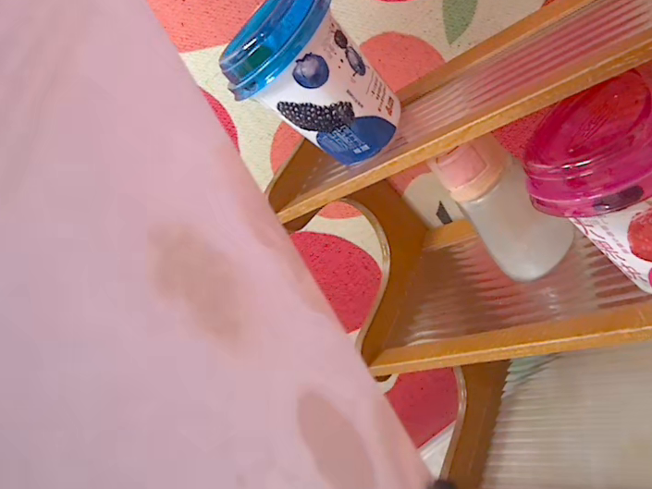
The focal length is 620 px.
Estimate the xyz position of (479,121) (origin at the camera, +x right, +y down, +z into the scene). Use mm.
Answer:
(89, -66, 338)

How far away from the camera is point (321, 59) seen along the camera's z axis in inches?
15.64

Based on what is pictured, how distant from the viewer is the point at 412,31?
51.8cm

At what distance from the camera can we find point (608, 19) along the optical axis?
1.029 ft

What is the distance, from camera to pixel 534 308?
1.469 feet

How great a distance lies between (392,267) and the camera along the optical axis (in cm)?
57.3

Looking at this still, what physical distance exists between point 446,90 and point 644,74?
15.6cm

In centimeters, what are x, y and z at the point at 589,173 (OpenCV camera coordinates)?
(13.3, -3.4, 29.3)

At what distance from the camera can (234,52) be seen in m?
0.412

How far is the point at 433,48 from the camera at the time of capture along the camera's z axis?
52.5cm

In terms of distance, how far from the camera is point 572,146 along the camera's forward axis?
30.6 cm

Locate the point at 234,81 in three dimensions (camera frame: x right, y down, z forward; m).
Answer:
(-0.058, -0.105, 0.425)

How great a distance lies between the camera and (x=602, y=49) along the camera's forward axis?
11.84 inches
